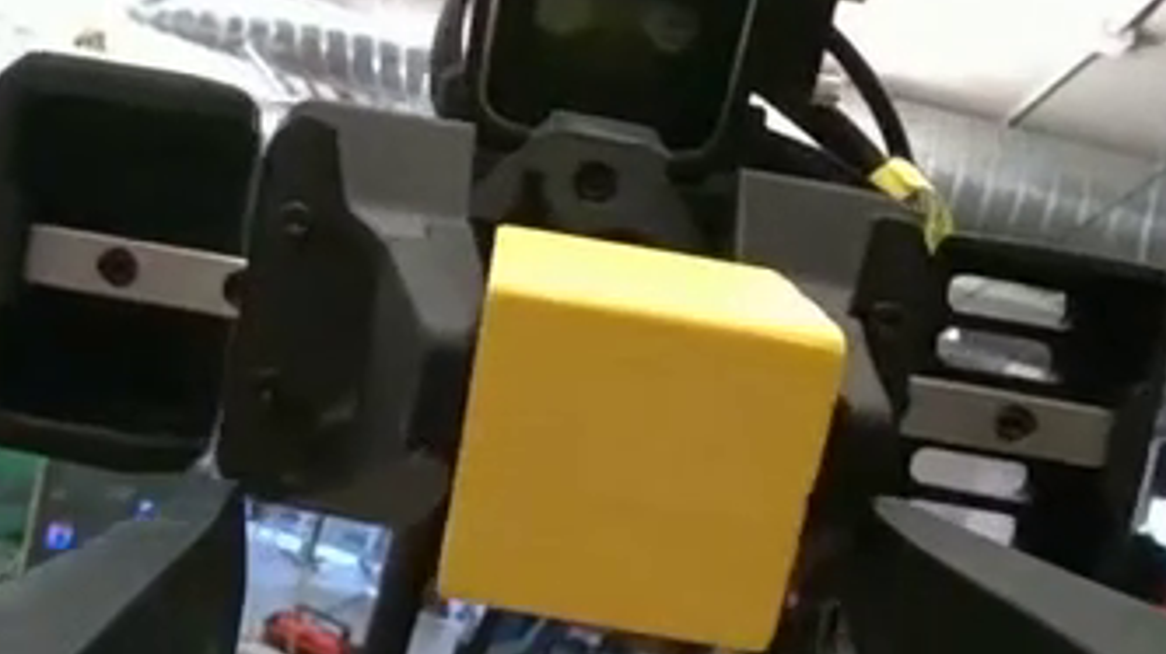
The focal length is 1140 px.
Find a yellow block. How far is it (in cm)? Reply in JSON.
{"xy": [663, 358], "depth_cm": 9.3}
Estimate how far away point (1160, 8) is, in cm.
288.6
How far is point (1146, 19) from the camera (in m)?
2.915
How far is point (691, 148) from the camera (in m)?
0.198
